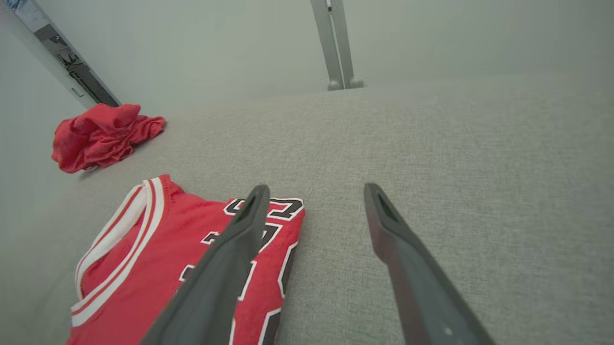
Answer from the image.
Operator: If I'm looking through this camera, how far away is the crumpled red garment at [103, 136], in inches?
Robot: It's 16.2in away.
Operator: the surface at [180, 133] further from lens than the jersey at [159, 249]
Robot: Yep
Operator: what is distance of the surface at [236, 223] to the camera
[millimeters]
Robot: 87mm.
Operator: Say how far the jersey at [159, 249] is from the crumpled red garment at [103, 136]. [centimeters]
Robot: It comes to 33.4cm.
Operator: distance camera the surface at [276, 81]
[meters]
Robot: Looks like 0.784m.
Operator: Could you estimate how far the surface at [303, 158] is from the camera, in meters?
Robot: That's 0.280m.
